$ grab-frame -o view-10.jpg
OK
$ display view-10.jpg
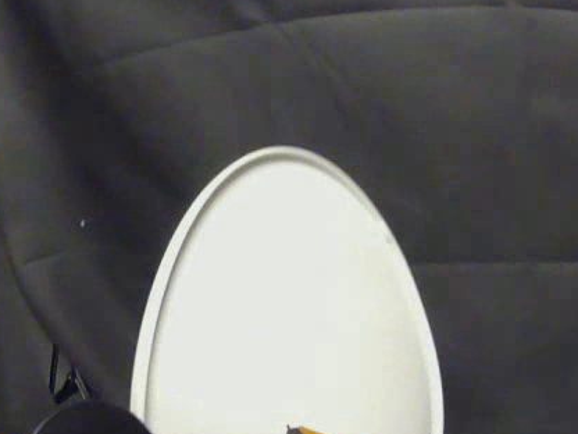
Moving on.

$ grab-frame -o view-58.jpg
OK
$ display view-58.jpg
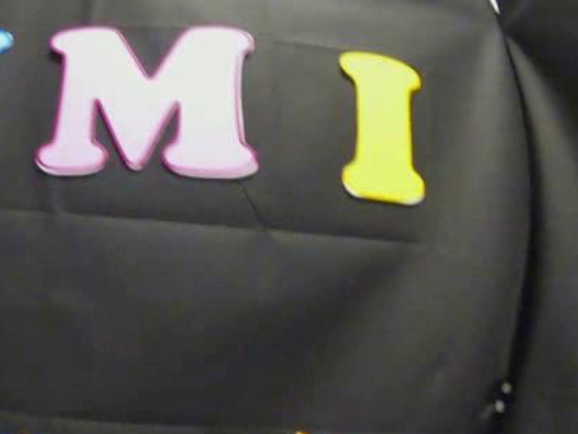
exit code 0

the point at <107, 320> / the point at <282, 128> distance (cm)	47.2
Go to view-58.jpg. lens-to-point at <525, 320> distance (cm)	83.6
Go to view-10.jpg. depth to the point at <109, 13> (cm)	77.1
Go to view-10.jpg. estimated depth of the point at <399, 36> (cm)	62.1
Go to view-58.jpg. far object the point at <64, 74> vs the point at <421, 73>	point at <421, 73>
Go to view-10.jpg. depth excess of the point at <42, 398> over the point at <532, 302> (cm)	35.9
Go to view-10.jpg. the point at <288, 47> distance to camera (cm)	69.1
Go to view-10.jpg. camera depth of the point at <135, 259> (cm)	100.2
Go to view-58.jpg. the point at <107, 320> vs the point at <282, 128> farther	point at <282, 128>
